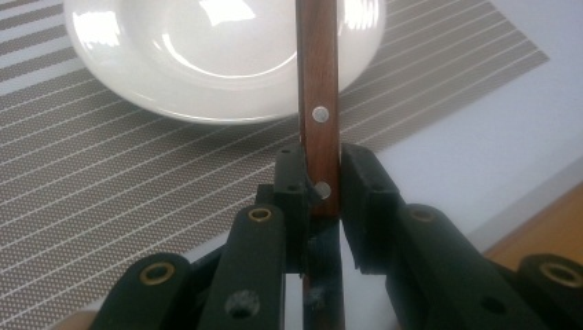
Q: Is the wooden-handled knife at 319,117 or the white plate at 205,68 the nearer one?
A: wooden-handled knife
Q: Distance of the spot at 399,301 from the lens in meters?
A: 0.073
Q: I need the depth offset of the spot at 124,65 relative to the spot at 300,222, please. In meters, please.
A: 0.101
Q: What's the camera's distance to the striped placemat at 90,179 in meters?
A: 0.182
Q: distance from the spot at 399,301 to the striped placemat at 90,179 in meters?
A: 0.188
